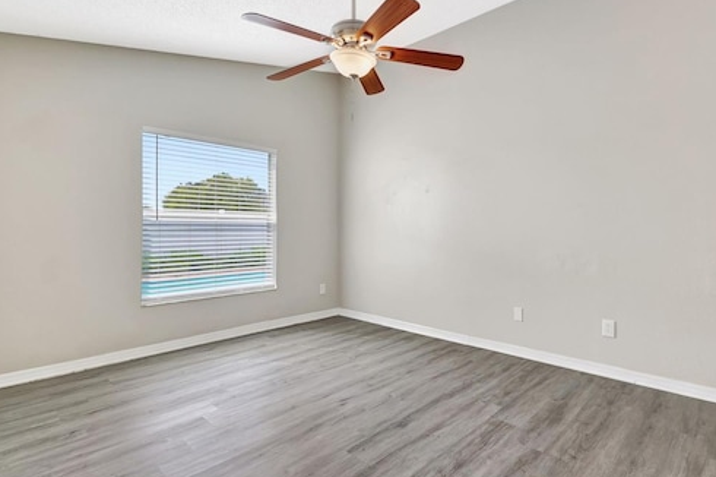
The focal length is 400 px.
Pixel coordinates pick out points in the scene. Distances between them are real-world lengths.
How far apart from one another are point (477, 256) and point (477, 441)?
1950mm

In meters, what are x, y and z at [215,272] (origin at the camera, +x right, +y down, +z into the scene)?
(-1.45, 0.34, 4.26)

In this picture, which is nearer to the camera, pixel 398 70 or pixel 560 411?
pixel 560 411

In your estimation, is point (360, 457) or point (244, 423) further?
point (244, 423)

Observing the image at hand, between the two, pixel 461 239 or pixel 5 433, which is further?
pixel 461 239

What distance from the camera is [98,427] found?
2530 mm

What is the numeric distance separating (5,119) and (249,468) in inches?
122

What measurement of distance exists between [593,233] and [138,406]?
355 centimetres

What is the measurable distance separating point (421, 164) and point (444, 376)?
7.22 feet

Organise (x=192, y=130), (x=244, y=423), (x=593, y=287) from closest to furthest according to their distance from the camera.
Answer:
1. (x=244, y=423)
2. (x=593, y=287)
3. (x=192, y=130)

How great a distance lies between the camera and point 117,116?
11.8 feet

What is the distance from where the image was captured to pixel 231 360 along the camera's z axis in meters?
3.65

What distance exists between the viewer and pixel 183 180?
3.99 meters

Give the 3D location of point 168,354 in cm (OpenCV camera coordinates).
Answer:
(-172, 106, 386)

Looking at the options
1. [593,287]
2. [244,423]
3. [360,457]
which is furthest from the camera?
[593,287]

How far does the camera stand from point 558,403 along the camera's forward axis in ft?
8.84

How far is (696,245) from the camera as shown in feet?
8.78

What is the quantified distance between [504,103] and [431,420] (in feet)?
9.04

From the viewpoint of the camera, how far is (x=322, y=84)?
496 cm

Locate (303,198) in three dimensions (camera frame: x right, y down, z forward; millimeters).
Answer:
(-641, -489, 4878)

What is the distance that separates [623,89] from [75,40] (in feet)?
14.2

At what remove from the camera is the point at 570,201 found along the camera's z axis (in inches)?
128

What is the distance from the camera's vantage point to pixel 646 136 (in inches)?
112
